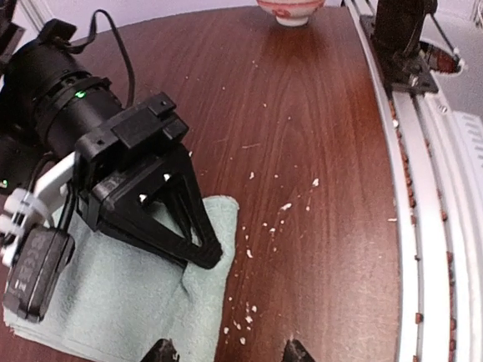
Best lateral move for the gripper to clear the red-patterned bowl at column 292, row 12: left.
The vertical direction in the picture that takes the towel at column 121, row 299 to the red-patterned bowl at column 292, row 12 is up.
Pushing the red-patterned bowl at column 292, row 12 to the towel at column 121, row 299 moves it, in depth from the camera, closer
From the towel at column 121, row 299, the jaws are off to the right as seen in the photo.
